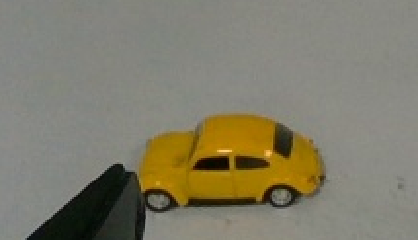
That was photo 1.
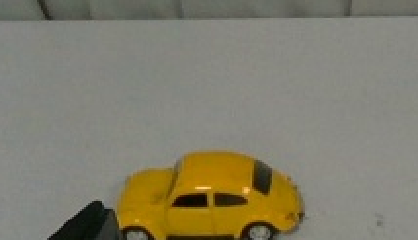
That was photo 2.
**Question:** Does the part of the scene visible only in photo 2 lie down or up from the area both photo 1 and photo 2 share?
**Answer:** up

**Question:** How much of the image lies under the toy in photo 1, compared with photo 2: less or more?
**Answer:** more

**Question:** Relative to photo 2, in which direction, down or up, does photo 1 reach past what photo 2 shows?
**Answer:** down

